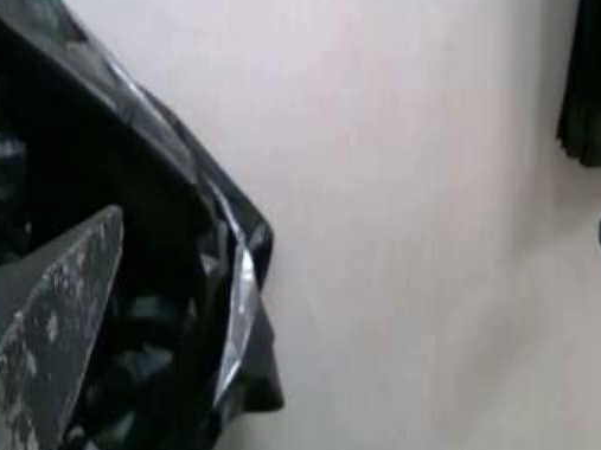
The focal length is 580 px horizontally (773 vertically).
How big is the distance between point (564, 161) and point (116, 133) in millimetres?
354

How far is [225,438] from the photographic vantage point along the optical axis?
1.930 feet

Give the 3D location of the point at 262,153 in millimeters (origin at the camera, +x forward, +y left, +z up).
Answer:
(519, 33, 48)

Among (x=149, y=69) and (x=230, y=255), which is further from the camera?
(x=149, y=69)

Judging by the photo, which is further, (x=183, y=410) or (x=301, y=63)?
(x=301, y=63)

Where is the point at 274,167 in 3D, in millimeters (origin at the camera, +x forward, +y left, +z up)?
(520, 22, 39)

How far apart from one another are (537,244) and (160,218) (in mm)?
318

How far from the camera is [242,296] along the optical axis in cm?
39.7

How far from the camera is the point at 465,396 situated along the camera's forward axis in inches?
21.01

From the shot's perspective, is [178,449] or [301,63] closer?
[178,449]

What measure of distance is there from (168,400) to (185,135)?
0.534ft

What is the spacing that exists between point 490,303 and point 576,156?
0.13 m

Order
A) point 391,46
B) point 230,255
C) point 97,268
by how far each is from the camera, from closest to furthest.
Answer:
point 97,268, point 230,255, point 391,46

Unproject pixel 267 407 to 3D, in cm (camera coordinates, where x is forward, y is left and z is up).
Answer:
(42.5, 2.3, -10.0)

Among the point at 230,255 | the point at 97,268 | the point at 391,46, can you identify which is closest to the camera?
the point at 97,268

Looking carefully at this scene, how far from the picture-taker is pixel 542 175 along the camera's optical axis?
1.583 ft

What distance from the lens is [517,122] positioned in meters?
0.48

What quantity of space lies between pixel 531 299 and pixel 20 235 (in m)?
0.41

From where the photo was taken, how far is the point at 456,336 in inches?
20.63

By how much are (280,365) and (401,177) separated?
17.9cm

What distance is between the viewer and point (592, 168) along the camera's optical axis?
1.558ft

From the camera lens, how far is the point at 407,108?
1.608 feet

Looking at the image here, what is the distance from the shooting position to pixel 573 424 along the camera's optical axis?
521 mm
